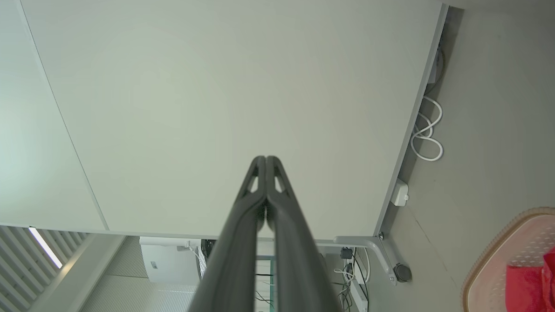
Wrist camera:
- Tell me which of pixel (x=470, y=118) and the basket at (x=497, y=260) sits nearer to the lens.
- The basket at (x=497, y=260).
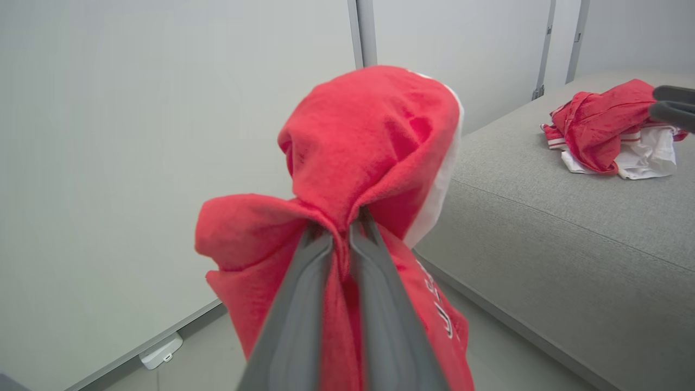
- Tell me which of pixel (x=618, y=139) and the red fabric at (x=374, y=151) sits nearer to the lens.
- The red fabric at (x=374, y=151).
